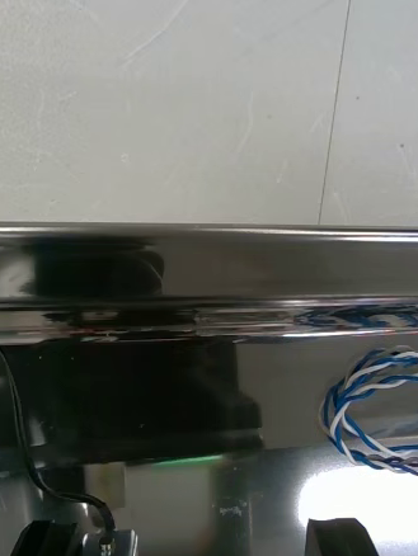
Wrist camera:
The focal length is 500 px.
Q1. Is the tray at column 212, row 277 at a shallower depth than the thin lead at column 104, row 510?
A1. yes

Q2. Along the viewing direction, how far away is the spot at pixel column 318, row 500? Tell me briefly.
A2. About 13.1 cm from the camera.

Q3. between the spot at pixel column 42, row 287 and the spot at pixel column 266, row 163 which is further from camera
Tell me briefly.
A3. It would be the spot at pixel column 266, row 163.

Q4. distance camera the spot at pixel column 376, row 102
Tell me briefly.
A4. Around 11.3 cm.

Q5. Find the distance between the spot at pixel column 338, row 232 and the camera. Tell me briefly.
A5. That's 8.3 cm.

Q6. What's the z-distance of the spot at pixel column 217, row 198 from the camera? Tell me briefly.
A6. I'd estimate 10.9 cm.

